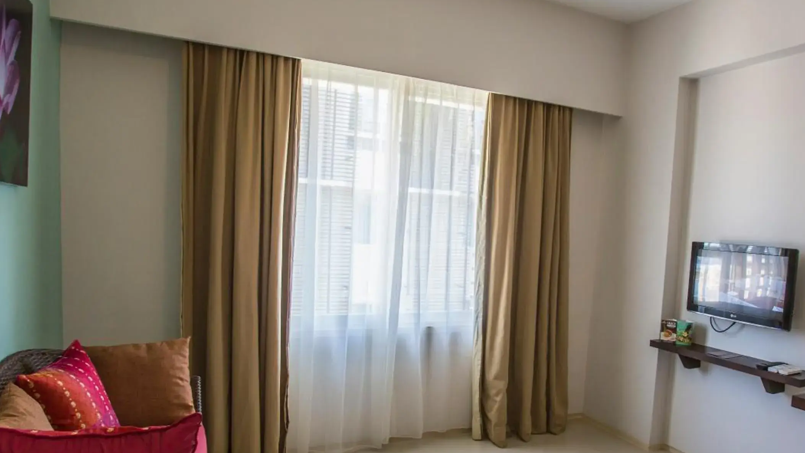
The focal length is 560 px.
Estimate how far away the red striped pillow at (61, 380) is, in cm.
171.5
